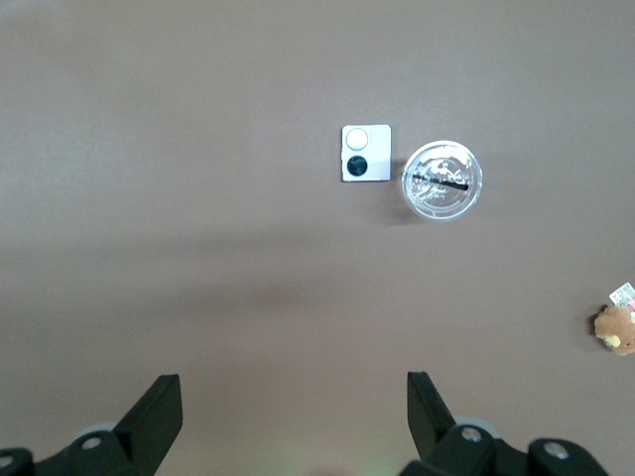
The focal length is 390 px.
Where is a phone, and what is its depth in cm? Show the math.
Pixel: (366, 153)
Edge pixels: (366, 125), (366, 181)
Size in the image = 181 - 125 = 56 px
True size: about 8.7 cm
Distance = focal length * true size / size in the image = 390 * 8.7 / 56 = 60.6 cm
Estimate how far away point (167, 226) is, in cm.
63.4
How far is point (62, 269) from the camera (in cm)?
65.3
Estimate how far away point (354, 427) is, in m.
0.678
